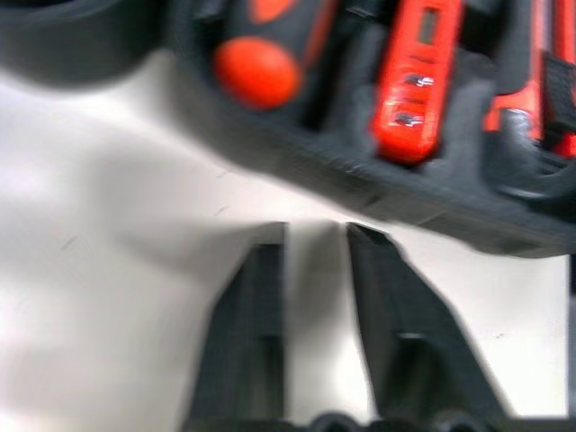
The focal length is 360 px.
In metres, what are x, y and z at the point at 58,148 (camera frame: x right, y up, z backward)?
(-0.063, 0.019, -0.097)

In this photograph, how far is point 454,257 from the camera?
0.11 metres

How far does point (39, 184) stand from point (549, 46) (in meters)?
0.16

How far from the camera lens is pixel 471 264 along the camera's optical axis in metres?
0.11

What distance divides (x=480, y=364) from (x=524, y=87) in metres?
0.09

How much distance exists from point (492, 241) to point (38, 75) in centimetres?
13.7

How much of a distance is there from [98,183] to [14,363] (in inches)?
1.91

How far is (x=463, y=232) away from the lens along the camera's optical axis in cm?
10.7

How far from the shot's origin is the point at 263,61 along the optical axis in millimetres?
82

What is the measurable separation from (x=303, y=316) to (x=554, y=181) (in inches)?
3.14

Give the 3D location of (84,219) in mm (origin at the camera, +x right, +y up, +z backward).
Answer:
(-55, -1, -95)

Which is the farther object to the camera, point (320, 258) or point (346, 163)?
point (320, 258)

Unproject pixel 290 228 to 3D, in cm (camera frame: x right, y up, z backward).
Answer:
(0.1, -0.3, -10.6)

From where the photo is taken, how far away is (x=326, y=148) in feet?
0.28

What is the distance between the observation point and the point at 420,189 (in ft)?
0.29

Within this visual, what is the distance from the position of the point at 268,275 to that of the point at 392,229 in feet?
0.17

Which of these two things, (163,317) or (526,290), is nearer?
(163,317)

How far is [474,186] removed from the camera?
0.310 feet

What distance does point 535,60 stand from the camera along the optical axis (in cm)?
10.6

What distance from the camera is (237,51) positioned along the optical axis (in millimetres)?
82
